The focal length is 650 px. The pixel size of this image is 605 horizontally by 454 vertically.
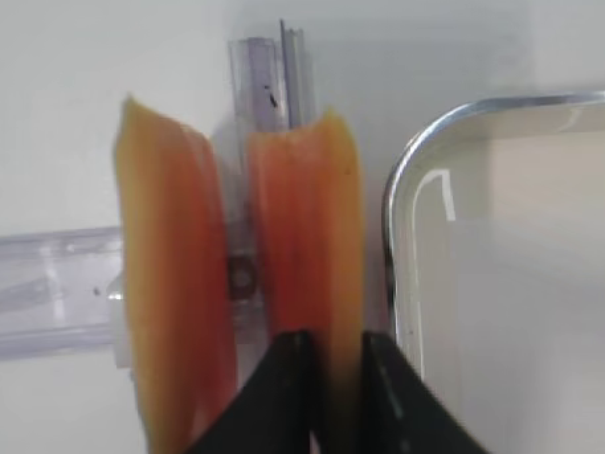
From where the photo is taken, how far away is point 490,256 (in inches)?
7.75

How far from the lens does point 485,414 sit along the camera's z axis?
0.20 metres

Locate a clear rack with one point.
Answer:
(12, 298)

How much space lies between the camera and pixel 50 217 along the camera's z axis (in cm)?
19.0

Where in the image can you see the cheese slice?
(309, 232)

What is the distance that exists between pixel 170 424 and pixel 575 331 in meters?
0.14

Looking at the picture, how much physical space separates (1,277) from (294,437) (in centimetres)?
13.3

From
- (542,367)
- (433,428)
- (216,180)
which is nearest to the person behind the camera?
(433,428)

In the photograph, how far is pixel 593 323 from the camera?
20.0 centimetres

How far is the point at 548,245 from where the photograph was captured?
0.20 meters

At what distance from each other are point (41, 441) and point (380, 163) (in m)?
0.13

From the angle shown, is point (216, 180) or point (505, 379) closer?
point (216, 180)

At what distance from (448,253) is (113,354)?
105mm

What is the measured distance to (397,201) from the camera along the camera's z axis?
7.21 inches

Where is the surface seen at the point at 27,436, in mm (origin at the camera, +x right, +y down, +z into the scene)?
(-81, 62, 199)

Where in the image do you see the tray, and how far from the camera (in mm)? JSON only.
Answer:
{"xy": [397, 204], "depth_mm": 184}

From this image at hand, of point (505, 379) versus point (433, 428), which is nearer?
point (433, 428)

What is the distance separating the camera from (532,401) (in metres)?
0.20

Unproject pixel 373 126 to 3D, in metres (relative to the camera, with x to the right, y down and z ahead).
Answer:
(0.021, -0.030, 0.190)

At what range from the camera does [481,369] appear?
0.20 m
